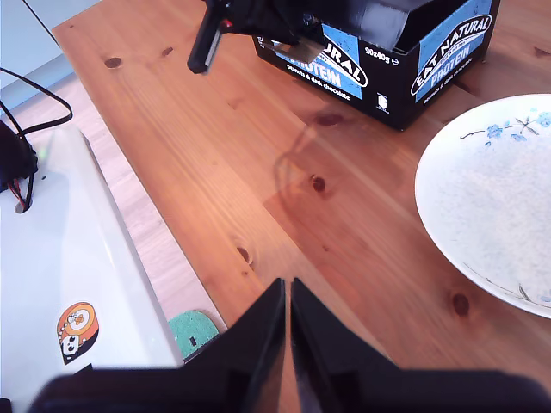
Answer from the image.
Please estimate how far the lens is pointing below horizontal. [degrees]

approximately 54°

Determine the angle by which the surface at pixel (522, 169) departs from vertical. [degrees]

approximately 87°

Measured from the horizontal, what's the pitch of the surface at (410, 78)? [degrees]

approximately 90°

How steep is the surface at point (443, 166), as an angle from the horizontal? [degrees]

approximately 49°

